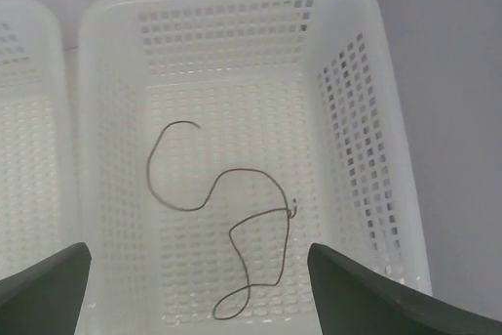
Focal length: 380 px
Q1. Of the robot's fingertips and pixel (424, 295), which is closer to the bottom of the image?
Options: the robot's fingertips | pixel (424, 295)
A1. pixel (424, 295)

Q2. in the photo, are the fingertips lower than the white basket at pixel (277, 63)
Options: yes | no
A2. yes

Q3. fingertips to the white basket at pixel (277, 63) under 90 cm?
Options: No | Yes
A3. Yes

